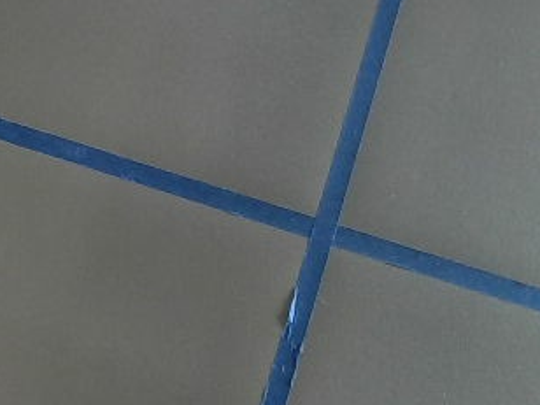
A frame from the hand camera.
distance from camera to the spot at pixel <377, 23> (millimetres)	405
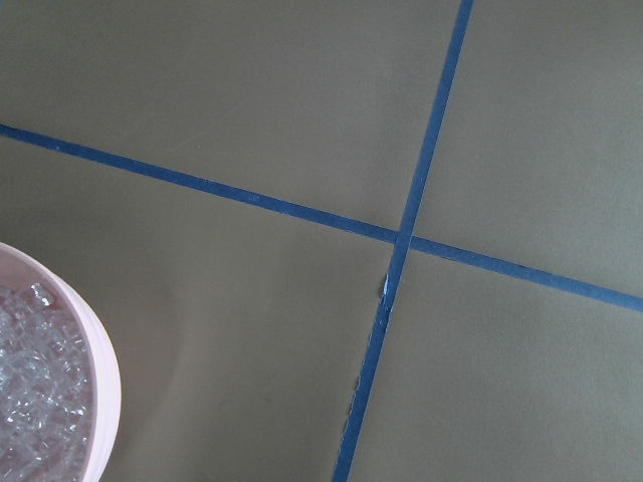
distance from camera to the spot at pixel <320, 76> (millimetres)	387
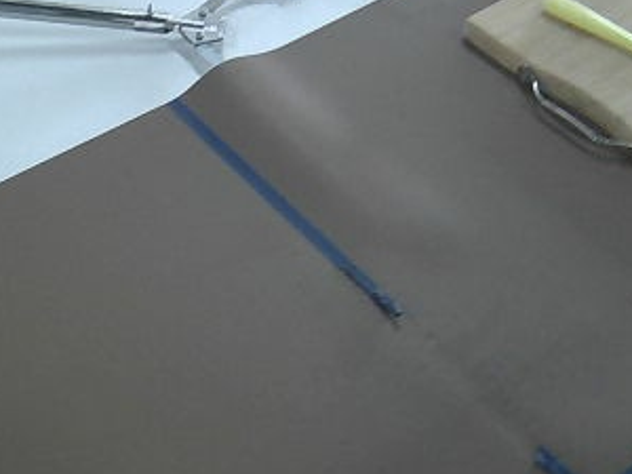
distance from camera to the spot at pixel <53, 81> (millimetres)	907
